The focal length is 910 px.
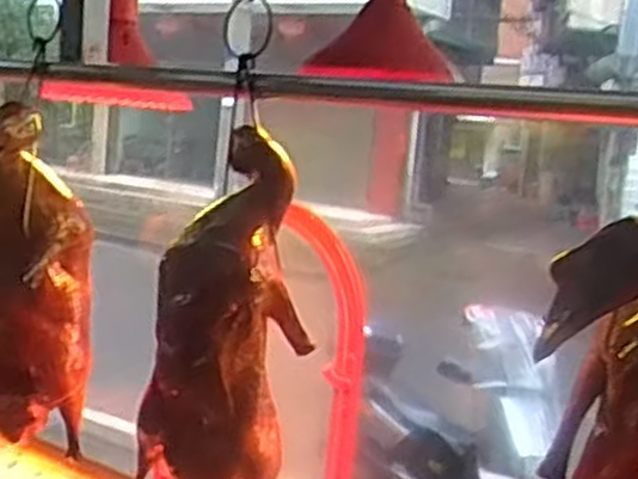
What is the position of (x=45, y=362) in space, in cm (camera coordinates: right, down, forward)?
(-28.5, 12.9, 96.0)

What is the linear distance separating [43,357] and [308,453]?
0.668 metres

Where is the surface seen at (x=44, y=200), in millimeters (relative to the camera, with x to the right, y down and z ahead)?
(-290, -42, 973)

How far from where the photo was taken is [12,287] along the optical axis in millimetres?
961

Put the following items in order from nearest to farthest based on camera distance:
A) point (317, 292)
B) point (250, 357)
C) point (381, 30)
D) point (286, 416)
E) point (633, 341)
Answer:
point (633, 341) < point (250, 357) < point (381, 30) < point (317, 292) < point (286, 416)

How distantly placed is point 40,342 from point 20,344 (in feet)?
0.075

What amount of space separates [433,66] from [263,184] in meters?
0.194

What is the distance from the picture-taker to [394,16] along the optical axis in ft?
2.852

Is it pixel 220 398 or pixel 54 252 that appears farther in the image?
pixel 54 252

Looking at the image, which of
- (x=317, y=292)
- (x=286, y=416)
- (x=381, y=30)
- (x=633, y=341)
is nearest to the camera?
(x=633, y=341)

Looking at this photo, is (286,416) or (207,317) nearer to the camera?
(207,317)

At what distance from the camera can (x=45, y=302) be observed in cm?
96.3

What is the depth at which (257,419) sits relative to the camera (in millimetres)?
803

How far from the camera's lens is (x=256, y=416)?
799 mm

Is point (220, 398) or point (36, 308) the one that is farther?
point (36, 308)

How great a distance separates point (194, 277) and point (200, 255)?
2.1 cm

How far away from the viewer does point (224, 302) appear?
790 millimetres

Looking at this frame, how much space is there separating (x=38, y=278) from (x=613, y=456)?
612 millimetres

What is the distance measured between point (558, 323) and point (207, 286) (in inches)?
12.92

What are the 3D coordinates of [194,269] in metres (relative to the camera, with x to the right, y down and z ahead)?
(-0.109, 0.026, 0.799)

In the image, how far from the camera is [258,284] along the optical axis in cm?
79.3

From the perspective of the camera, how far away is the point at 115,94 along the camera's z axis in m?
1.081

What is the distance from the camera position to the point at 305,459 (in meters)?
1.533
